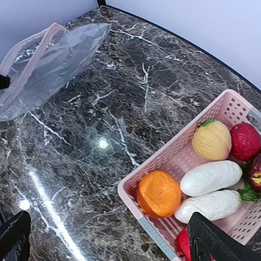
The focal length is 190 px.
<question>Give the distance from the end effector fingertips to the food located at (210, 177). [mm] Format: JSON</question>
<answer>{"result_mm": 234}</answer>
